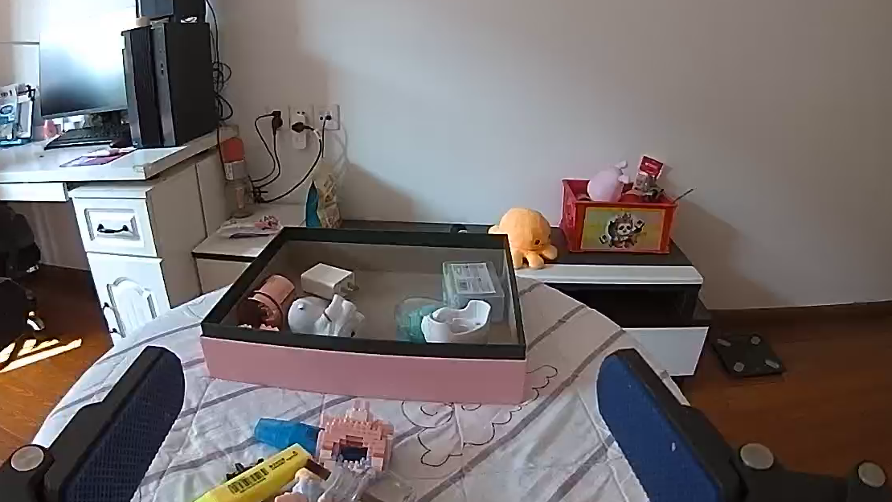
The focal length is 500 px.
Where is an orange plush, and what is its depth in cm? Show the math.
Location: (524, 237)
Edge pixels: (507, 211), (546, 264)
Span in the image = √((546 - 507)² + (264 - 211)²) = 66 px
True span ≈ 18.0 cm
Distance from the camera = focal length × true span / span in the image = 500 × 18.0 / 66 = 136.4 cm
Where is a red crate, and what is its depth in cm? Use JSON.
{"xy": [618, 216], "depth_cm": 132.5}
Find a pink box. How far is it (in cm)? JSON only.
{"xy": [357, 370], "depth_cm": 39.4}
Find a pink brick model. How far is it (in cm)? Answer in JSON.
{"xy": [357, 438], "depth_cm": 31.6}
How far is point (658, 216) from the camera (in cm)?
130.1
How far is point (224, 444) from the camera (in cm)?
34.1
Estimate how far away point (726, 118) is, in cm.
136.6
